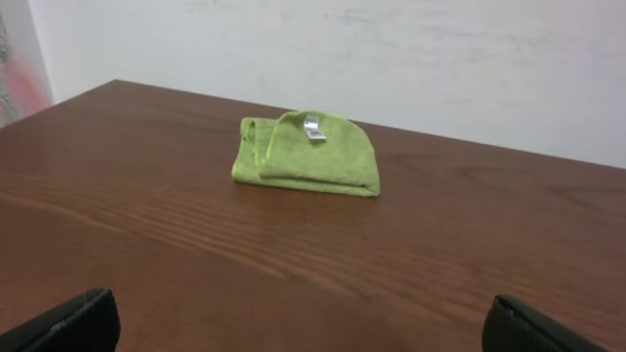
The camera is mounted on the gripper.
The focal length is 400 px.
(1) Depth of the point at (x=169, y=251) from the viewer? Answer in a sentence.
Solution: Measured from the camera, the point at (x=169, y=251) is 0.356 m away.
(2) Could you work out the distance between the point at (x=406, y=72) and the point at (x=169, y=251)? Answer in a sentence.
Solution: The Euclidean distance from the point at (x=406, y=72) to the point at (x=169, y=251) measures 0.438 m.
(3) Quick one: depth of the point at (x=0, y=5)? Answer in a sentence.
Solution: In this image, the depth of the point at (x=0, y=5) is roughly 0.714 m.
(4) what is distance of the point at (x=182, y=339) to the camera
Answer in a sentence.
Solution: From the lens, the point at (x=182, y=339) is about 0.282 m away.
